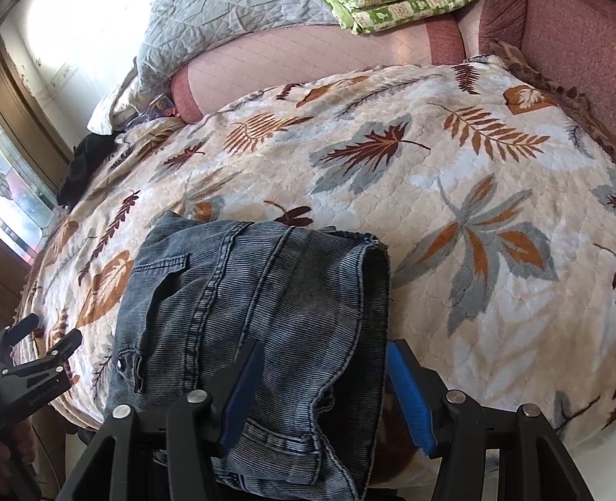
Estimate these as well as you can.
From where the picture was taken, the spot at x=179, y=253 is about 21.5 cm away.
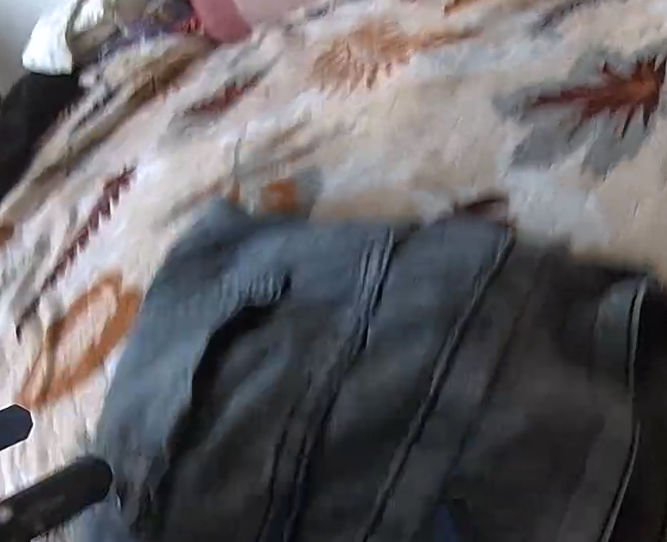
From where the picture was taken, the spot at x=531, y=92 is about 29.3 cm away.
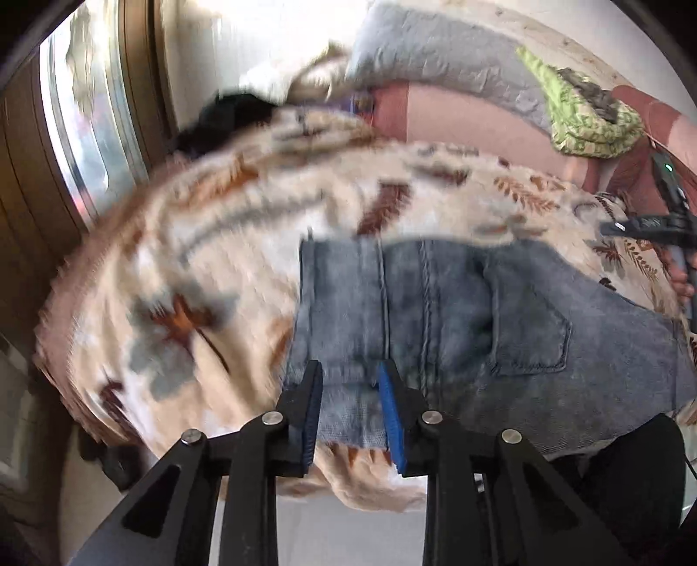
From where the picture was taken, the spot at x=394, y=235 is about 30.8 cm away.
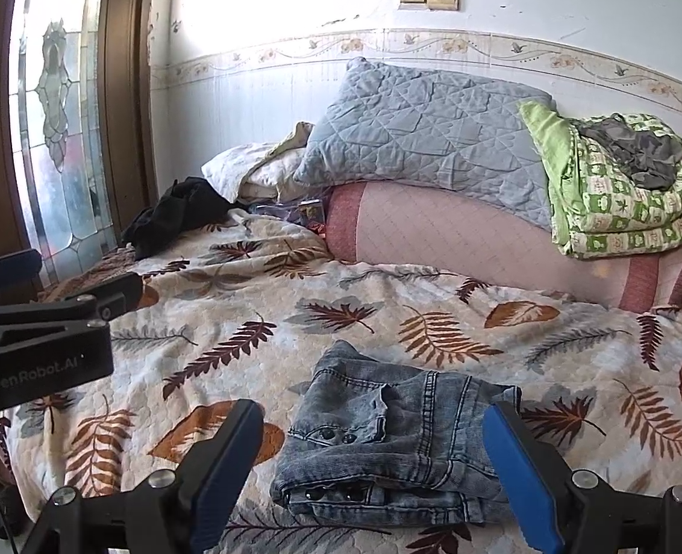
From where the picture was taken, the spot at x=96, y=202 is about 111.9 cm away.
